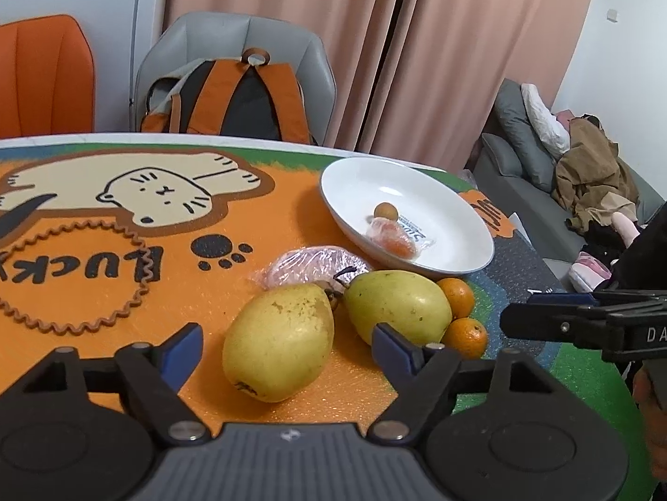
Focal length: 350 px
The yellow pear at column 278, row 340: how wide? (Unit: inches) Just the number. 2.2
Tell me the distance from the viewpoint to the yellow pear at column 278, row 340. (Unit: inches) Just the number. 7.1
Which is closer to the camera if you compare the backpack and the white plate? white plate
